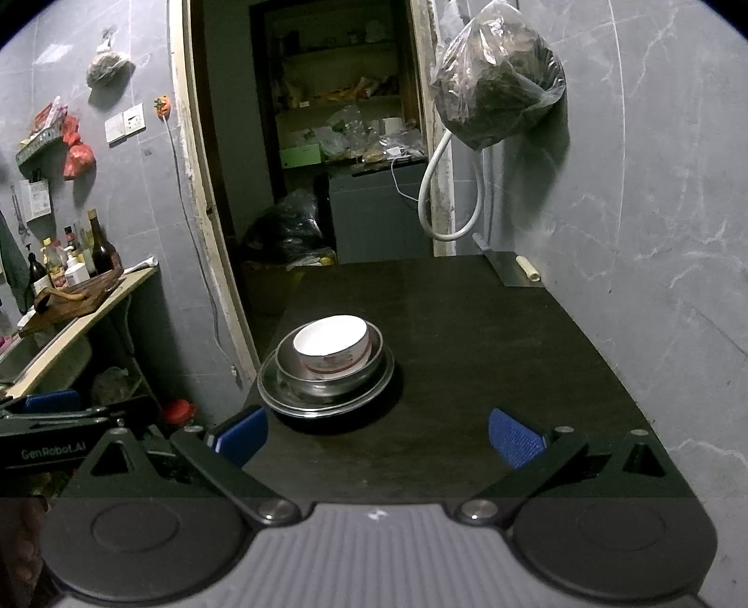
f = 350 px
Width of the white ceramic bowl seen at x=333, y=345 please.
A. 81 mm B. 33 mm C. 52 mm
Answer: A
So how far away from us is the white ceramic bowl seen at x=333, y=345 in this picture?
A. 373 mm B. 125 mm C. 216 mm
Answer: A
Give the depth of the steel bowl seen at x=302, y=380 relative to the camera.
A. 1275 mm B. 354 mm C. 672 mm
Answer: B
